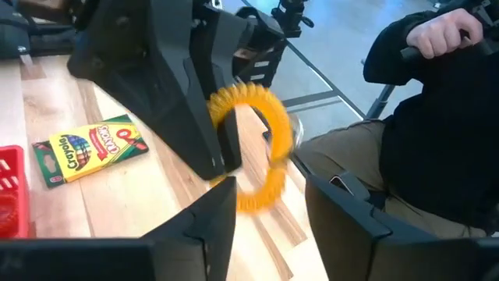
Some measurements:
To be horizontally centred in the wrist-camera photo, does the crayon box at (87, 148) need to move right or left?
=> Right.
The crayon box at (87, 148) doesn't move. Which direction in the frame, up or down, does the red basket at (19, 213) have to travel to reach it?
=> Up.
Does the hand show up to the left of the red basket at (19, 213) in the frame? Write 1 for yes and 0 for no.
=> 0
Is it true that advancing the gripper 16 centimeters would make its fingertips overshoot the red basket at (19, 213)? Write 1 for yes and 0 for no.
=> 1
